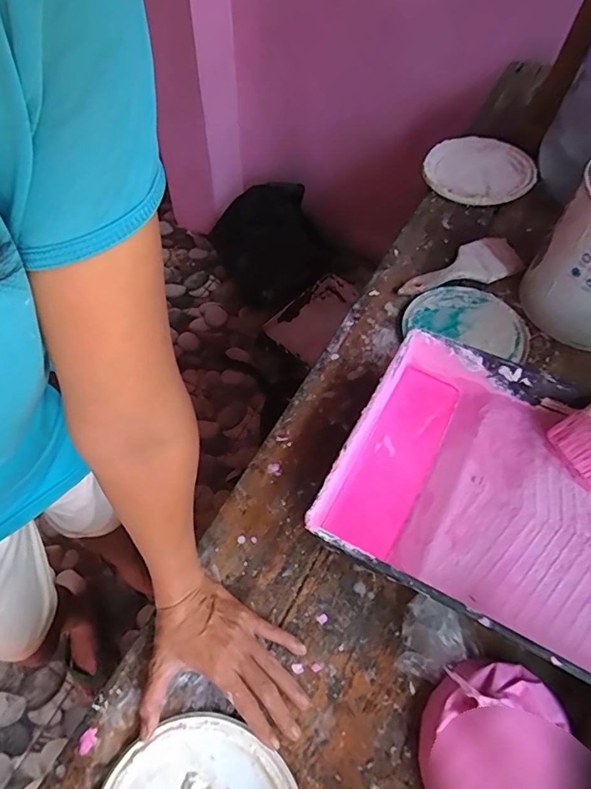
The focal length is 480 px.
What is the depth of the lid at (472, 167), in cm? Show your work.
Opposite edges: (422, 167), (537, 176)
True size parallel to the image plane ≈ 19.7 cm
Size in pixels = √((537 − 422)² + (176 − 167)²) = 115 px
Depth = focal length × true size / size in pixels = 480 × 19.7 / 115 = 82.2 cm
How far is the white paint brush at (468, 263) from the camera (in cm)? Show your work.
Opposite edges: (397, 291), (515, 251)
True size parallel to the image plane ≈ 18.3 cm
Size in pixels = √((515 − 397)² + (291 − 251)²) = 125 px
Depth = focal length × true size / size in pixels = 480 × 18.3 / 125 = 70.3 cm
